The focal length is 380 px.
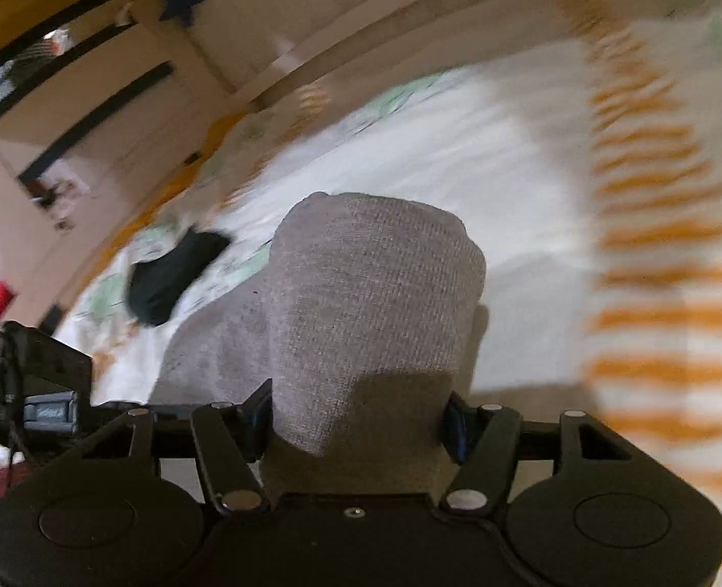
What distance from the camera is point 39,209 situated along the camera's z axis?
33.04 inches

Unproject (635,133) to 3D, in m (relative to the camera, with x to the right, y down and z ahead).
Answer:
(0.233, -0.137, 0.241)

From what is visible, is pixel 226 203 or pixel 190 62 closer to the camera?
pixel 226 203

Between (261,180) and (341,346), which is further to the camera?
(261,180)

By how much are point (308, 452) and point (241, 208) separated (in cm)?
72.1

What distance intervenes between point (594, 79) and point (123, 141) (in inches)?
52.43

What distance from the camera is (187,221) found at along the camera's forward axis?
893 mm

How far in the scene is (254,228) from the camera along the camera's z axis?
25.53 inches

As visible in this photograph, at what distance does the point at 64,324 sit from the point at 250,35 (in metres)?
1.11

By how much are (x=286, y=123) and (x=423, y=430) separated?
115.5 centimetres

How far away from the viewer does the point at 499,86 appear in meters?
0.44

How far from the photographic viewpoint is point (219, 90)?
130.1 cm

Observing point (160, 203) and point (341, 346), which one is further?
point (160, 203)

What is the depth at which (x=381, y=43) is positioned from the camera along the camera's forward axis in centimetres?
95.7

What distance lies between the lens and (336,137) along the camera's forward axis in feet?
2.46

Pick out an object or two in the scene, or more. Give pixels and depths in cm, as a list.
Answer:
- dark garment (172, 276): 62.1 cm
- beige wardrobe (95, 117): 96.1 cm

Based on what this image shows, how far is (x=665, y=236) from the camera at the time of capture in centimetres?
17.5

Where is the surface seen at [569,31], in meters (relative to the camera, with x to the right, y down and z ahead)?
(0.365, -0.459, 0.475)
